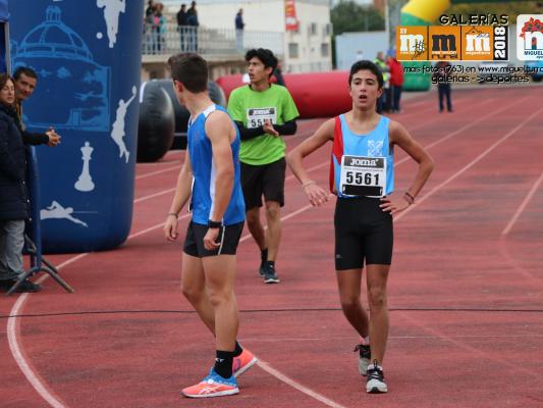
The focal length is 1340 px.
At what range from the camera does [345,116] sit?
7496mm

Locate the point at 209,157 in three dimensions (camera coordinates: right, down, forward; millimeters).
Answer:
(-331, -247, 7121)

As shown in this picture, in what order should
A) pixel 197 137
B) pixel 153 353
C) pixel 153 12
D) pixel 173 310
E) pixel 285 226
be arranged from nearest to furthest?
pixel 197 137 < pixel 153 353 < pixel 173 310 < pixel 285 226 < pixel 153 12

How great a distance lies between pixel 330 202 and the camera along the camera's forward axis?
18.9 meters

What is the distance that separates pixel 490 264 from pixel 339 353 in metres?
4.44

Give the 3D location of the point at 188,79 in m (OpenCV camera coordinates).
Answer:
(-0.44, -0.66, 7.08)

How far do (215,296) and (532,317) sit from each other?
3225 mm

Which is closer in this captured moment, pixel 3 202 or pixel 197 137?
pixel 197 137

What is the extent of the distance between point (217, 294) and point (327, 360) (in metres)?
1.25

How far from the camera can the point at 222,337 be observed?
7.15 meters

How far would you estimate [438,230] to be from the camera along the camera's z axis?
1543 centimetres

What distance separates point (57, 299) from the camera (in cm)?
1100

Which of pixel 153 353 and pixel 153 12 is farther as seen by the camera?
pixel 153 12

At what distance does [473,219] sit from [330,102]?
24.1 m

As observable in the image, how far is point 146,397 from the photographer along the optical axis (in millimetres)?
7177

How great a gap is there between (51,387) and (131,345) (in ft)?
4.30

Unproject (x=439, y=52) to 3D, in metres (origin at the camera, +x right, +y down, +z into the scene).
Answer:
(2.89, -2.60, 22.95)

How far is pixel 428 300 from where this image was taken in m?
10.5

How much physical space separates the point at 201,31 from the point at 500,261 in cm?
4487

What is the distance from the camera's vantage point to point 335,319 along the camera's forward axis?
9.62 meters

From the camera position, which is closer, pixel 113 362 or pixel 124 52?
pixel 113 362

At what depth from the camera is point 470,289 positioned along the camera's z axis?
1100 centimetres

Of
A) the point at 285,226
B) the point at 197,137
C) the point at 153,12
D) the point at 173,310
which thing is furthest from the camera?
the point at 153,12
